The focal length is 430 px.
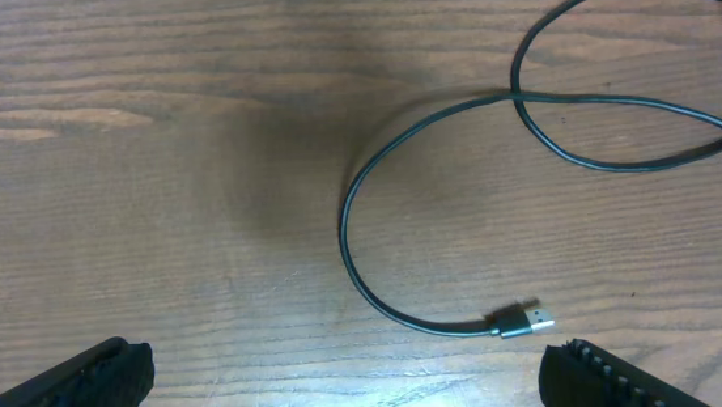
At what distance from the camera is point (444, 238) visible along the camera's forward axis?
0.259m

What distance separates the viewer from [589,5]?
0.283 metres

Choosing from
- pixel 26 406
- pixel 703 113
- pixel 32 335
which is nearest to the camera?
pixel 26 406

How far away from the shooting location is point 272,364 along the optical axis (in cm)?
24.5

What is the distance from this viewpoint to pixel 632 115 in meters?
0.273

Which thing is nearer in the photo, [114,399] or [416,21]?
[114,399]

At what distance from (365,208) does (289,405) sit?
0.123 metres

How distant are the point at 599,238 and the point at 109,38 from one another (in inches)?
13.17

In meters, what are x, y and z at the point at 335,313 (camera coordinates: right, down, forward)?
(-0.015, 0.065, 0.250)

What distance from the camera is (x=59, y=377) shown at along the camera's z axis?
0.071 m

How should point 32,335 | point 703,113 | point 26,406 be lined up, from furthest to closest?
1. point 703,113
2. point 32,335
3. point 26,406

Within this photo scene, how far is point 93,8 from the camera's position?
0.274 meters

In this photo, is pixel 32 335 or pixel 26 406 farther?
pixel 32 335

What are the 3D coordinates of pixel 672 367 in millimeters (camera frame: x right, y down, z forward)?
(184, 97, 251)

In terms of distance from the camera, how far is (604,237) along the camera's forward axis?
0.858ft

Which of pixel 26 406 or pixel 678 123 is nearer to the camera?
pixel 26 406

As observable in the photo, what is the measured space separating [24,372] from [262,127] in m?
0.203

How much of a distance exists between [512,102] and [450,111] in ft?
0.132

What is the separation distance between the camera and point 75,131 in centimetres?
26.2

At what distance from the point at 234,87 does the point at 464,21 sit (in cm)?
15.4

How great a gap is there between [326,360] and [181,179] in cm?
14.1

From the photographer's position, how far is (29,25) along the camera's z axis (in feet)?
0.889

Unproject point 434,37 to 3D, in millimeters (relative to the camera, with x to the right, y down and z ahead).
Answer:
(47, -107, 277)
